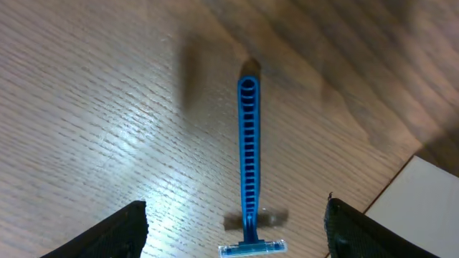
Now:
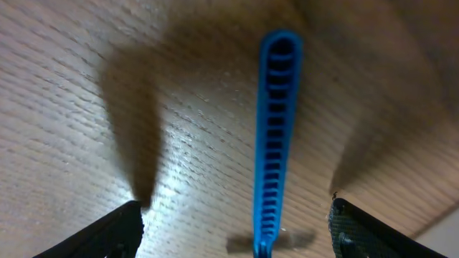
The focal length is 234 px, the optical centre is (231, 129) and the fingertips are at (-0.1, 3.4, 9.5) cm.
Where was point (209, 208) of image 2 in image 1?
[210, 190]
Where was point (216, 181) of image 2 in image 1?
[215, 169]
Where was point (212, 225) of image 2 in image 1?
[213, 205]
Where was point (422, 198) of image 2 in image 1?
[357, 182]
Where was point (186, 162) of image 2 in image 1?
[196, 155]
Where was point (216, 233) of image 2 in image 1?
[216, 212]
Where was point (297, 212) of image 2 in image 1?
[272, 194]
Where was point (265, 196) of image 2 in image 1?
[247, 181]
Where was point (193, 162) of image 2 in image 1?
[200, 155]
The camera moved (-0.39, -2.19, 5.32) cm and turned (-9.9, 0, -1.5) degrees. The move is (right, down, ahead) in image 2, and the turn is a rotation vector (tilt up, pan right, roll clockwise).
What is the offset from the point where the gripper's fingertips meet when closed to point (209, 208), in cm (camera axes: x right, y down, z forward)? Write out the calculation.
Match in image 1: (210, 190)
Lens distortion: small
Without the rotation = (210, 190) rotated by (9.9, 0, 1.5) degrees = (210, 148)
Disparity in y = 148 − 208 = -60 px
Pixels from centre = 148 − 129 = 19 px
Depth = (focal length × move down − pixels from centre × move ahead) ÷ disparity = (234 × (-2.19) − 19 × 5.32) ÷ (-60) = (-512.46 − 101.08) ÷ (-60) = -613.54 ÷ (-60) = 10.2 cm
Right of the camera = (x − centre x) × depth ÷ focal length = (209 − 231) × 10.2 ÷ 234 = -1.0 cm
Down from the camera = (y − centre y) × depth ÷ focal length = (208 − 129) × 10.2 ÷ 234 = 3.4 cm
From the fingertips = (right, down, depth) − fingertips = (-1.0, 3.4, 10.2) − (-0.1, 3.4, 9.5) = (-0.9, 0.0, 0.7) cm
Would the fingertips close on that exact spot? maybe
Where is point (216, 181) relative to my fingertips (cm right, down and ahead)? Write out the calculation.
Match in image 1: (215, 169)
Lens distortion: small
Without the rotation = (215, 169) rotated by (9.9, 0, 1.5) degrees = (215, 128)
Disparity in y = 128 − 181 = -53 px
Pixels from centre = 128 − 129 = -1 px
Depth = (focal length × move down − pixels from centre × move ahead) ÷ disparity = (234 × (-2.19) − (-1) × 5.32) ÷ (-53) = (-512.46 − (-5.32)) ÷ (-53) = -507.14 ÷ (-53) = 9.6 cm
Right of the camera = (x − centre x) × depth ÷ focal length = (216 − 231) × 9.6 ÷ 234 = -0.6 cm
Down from the camera = (y − centre y) × depth ÷ focal length = (181 − 129) × 9.6 ÷ 234 = 2.1 cm
From the fingertips = (right, down, depth) − fingertips = (-0.6, 2.1, 9.6) − (-0.1, 3.4, 9.5) = (-0.5, -1.3, 0.1) cm
Would the fingertips close on that exact spot? maybe
